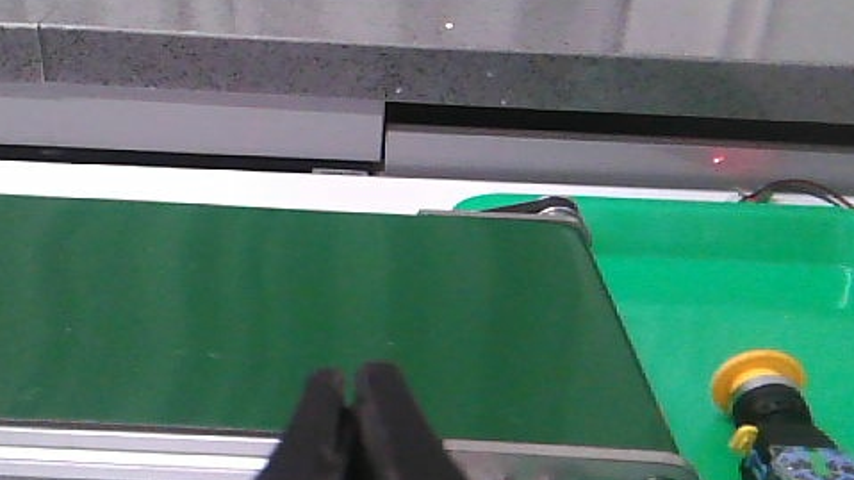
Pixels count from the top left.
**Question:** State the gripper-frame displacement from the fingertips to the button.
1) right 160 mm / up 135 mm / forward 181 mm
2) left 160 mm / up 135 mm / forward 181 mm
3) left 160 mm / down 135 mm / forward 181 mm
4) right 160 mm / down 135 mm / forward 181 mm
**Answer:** 4

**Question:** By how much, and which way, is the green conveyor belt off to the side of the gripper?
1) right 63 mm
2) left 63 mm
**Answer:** 2

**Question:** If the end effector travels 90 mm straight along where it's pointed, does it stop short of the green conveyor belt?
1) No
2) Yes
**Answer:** 2

